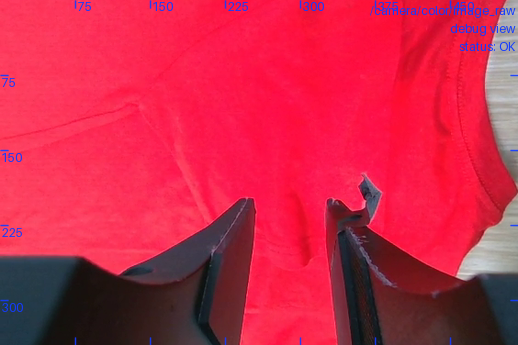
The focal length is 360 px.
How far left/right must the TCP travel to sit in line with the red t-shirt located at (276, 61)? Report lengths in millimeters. About 10 mm left.
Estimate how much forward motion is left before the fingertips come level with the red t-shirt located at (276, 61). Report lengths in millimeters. Estimated 121 mm.
